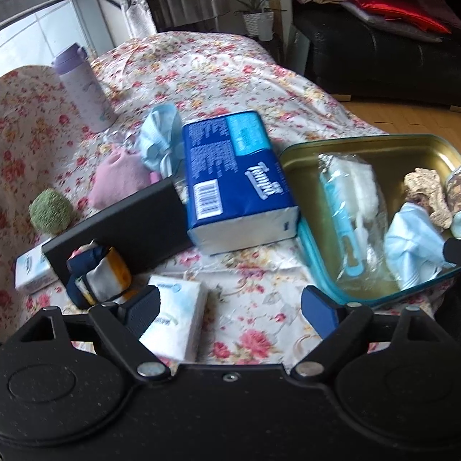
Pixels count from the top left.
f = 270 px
Were the wrist camera rolled upside down about its lens axis, would the small white tissue pack at pixel <175, 317> show up to the left or right of the green fuzzy ball?
left
Suppose someone pokes the green fuzzy ball so it slides left in the picture; does it go toward the centre or away from the centre of the frame?
away from the centre
Does dragging the pink soft pouch leftward take it away from the middle of the image?
yes
If the pink soft pouch were nudged away from the picture's centre line, which way would it travel, left or right?
left
If you cut out the blue tissue pack at pixel <233, 176> and the lilac bottle at pixel <85, 93> and pasted them in a row reversing their left-to-right order, which would be leftmost, the blue tissue pack at pixel <233, 176> or the lilac bottle at pixel <85, 93>?
the blue tissue pack
